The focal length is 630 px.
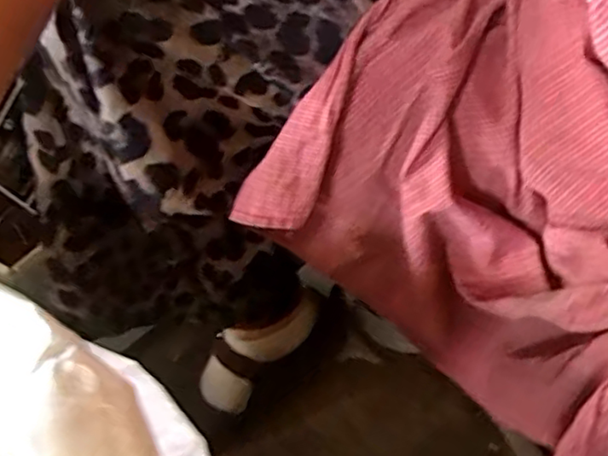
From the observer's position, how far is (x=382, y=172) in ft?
1.509

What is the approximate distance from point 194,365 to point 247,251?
0.310 meters

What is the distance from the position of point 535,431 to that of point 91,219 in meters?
0.390

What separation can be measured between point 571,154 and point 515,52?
0.086 m

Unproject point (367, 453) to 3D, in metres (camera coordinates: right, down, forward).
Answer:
(0.072, 0.254, 0.705)

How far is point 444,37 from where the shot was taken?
1.314 ft

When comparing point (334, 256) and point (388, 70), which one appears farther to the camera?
point (334, 256)

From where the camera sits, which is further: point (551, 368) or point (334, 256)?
point (334, 256)

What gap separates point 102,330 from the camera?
559mm

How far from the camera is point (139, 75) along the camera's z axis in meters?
0.400

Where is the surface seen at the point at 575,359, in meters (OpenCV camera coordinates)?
(0.179, 0.086, 0.417)

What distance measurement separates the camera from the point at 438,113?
0.417 meters

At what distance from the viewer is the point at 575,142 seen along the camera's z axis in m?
0.376

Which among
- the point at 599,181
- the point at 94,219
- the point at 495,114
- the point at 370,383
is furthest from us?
the point at 370,383

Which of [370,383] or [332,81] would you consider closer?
[332,81]

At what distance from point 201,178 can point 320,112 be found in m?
0.096

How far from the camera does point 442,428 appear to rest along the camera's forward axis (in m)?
0.713

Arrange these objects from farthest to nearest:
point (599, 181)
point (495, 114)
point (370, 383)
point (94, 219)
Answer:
point (370, 383) → point (94, 219) → point (495, 114) → point (599, 181)

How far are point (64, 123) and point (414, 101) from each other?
0.252 metres

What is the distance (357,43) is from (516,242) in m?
0.194

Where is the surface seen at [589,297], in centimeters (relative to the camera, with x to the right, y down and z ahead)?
(18.0, 4.4, 39.9)

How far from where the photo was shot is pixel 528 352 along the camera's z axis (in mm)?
500

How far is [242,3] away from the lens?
0.392 m
